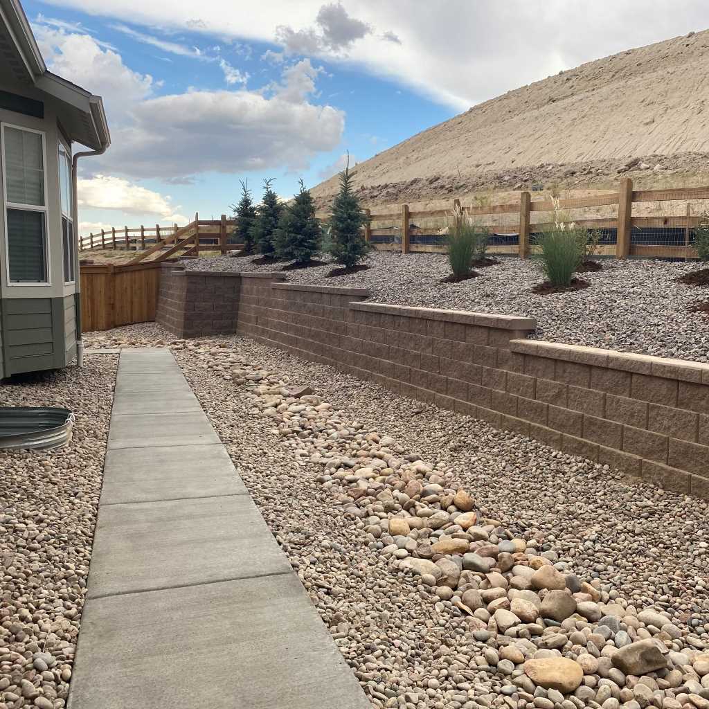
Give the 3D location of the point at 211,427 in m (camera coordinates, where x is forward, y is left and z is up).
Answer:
(6.30, 1.41, -0.72)

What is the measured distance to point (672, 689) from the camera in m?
2.72

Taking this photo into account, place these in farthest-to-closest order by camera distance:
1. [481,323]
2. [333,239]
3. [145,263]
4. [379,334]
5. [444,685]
1. [145,263]
2. [333,239]
3. [379,334]
4. [481,323]
5. [444,685]

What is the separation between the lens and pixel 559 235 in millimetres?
8055

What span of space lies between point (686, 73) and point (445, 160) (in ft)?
50.9

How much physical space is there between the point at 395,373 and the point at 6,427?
422cm

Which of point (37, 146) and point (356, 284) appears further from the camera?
point (356, 284)

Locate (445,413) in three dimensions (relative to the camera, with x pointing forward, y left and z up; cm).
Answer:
(666, -95, -62)

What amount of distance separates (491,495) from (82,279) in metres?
12.9

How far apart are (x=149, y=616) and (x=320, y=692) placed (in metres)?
0.93

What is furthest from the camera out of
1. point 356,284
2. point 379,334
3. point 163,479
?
point 356,284

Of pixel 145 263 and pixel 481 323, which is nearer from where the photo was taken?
pixel 481 323

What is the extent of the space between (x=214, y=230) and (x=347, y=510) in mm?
17017

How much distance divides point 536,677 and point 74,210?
8764mm

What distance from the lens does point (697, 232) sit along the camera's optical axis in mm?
8055

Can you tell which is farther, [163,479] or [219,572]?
[163,479]

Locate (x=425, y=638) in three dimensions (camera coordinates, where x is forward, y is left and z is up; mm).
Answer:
(2947, -328, -1312)

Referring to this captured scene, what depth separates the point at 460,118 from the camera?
187ft

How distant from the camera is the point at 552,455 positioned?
5.18m

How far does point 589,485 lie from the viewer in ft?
15.3

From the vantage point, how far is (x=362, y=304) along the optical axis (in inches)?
340

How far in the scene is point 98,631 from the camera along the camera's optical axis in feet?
8.98

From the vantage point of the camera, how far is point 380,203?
32812 mm
